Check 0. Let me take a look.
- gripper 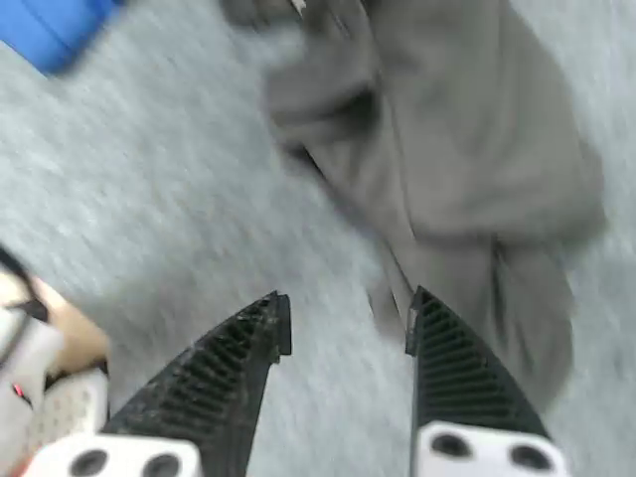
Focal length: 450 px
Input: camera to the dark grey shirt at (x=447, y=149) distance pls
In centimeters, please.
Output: about 22.4cm
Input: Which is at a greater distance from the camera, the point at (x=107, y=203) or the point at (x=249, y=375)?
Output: the point at (x=107, y=203)
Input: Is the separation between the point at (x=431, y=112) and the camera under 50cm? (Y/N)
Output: Y
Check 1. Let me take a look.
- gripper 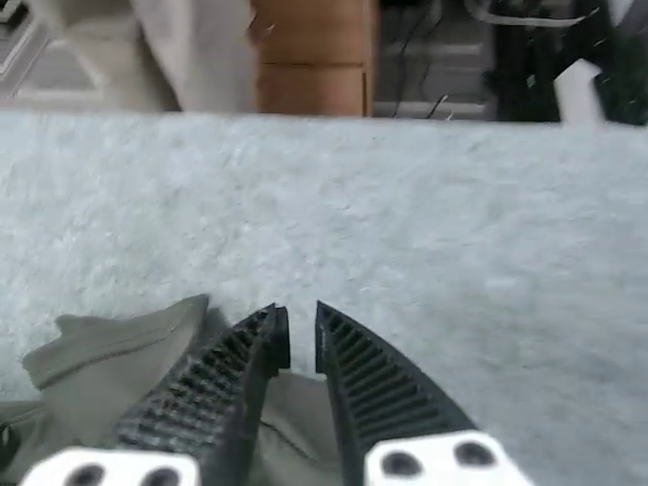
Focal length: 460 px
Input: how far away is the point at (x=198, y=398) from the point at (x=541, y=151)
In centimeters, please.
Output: about 23.2cm
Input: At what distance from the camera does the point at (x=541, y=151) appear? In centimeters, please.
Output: about 25.3cm
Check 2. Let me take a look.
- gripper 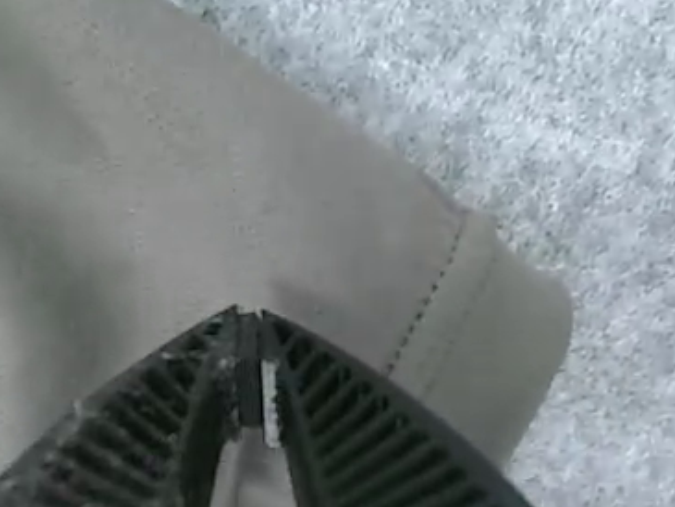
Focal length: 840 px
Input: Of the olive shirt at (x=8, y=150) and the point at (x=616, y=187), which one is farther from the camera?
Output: the point at (x=616, y=187)
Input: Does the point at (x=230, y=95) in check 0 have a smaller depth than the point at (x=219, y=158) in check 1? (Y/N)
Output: Y
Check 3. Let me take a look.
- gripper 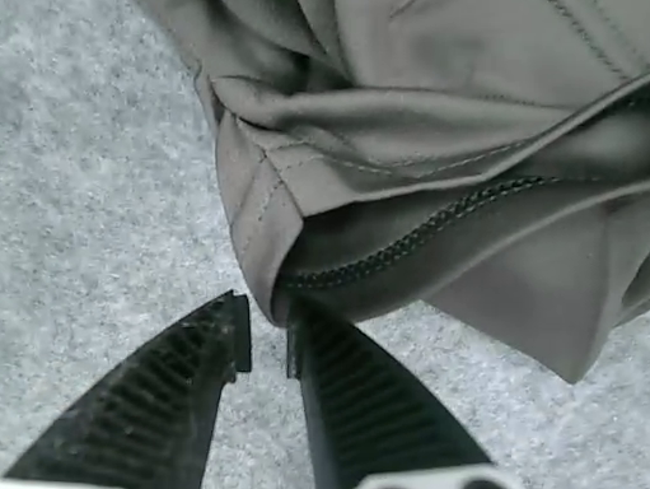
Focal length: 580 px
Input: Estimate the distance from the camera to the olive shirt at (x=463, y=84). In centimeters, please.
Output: about 14.5cm
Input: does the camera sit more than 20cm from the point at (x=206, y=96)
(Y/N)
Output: N
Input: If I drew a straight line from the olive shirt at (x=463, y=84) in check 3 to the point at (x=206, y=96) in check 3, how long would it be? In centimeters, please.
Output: about 6.4cm
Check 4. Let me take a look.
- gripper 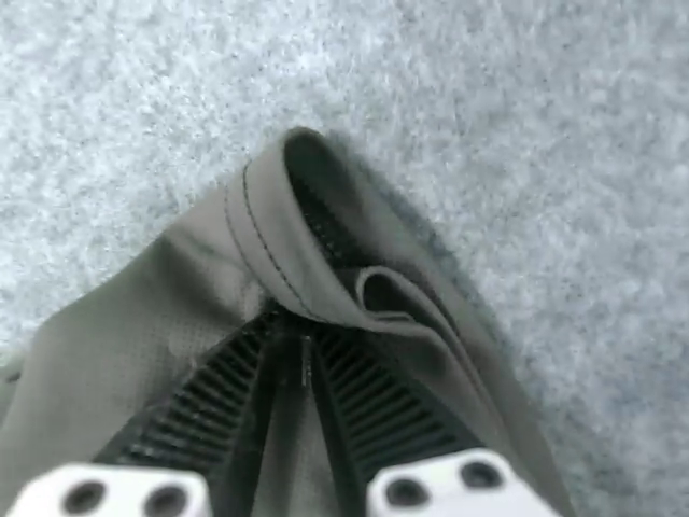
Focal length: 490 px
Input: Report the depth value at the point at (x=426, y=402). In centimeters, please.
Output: about 9.2cm
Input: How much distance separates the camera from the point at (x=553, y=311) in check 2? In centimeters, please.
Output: about 15.5cm
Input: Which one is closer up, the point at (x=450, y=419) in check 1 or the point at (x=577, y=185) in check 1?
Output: the point at (x=450, y=419) in check 1
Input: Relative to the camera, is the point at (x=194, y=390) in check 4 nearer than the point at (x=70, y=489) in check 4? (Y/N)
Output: N
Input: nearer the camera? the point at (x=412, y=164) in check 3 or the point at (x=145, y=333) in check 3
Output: the point at (x=412, y=164) in check 3
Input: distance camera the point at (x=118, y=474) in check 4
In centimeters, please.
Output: about 7.4cm
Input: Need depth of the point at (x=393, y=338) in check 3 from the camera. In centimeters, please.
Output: about 18.0cm
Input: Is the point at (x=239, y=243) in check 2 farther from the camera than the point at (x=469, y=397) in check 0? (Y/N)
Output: Y
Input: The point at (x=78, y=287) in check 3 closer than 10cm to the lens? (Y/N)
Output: N
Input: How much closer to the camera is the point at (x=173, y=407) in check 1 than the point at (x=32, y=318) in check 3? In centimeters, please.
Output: 8.6cm
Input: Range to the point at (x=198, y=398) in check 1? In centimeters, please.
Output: about 9.1cm
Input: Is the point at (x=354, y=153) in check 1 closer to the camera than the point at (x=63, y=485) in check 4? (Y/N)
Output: N
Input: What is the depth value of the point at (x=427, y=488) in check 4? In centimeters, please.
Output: about 7.3cm
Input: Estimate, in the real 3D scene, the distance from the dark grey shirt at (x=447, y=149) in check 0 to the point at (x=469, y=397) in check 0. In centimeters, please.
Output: about 15.7cm
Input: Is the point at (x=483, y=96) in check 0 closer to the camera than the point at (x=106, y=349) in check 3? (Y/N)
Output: N
